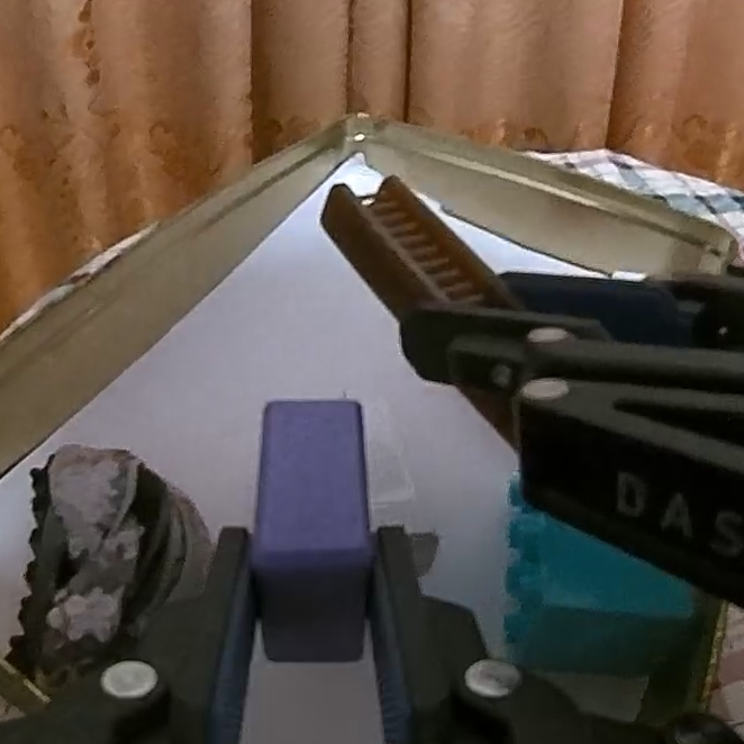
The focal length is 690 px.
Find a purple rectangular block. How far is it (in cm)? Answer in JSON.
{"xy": [315, 542], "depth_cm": 10.6}
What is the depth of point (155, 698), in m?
0.07
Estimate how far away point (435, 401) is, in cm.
23.4
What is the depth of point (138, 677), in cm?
7.7
